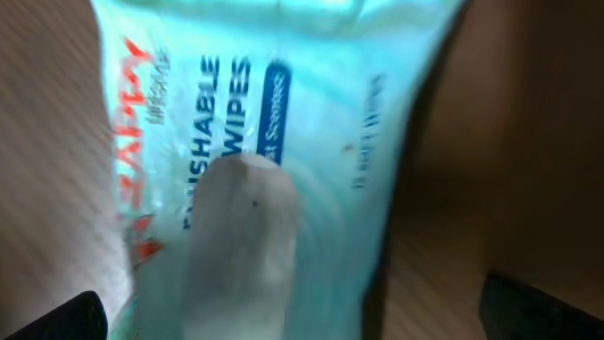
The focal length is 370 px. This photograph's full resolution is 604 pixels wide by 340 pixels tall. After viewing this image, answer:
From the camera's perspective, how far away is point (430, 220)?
105 mm

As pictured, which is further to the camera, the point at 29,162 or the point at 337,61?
the point at 29,162

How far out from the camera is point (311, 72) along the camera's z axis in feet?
0.312

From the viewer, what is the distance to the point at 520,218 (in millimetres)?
103

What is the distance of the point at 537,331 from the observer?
0.075m

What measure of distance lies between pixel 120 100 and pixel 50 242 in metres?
0.058

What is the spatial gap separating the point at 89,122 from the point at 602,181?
14.5 centimetres

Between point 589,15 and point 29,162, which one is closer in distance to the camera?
point 589,15

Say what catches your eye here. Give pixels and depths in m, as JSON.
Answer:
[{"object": "pack", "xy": [261, 147], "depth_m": 0.098}]

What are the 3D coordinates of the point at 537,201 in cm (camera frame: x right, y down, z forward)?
(6.3, 0.9, 10.1)

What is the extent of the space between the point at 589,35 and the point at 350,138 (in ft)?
0.203

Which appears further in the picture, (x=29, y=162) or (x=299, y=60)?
(x=29, y=162)

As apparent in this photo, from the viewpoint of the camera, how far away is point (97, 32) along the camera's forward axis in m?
0.105

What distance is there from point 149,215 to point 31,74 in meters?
0.059

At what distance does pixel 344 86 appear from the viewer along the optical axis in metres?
0.095

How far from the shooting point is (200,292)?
9.8 centimetres

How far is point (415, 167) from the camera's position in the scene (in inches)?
4.07

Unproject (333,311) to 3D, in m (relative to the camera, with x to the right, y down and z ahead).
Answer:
(0.009, 0.041, 0.106)
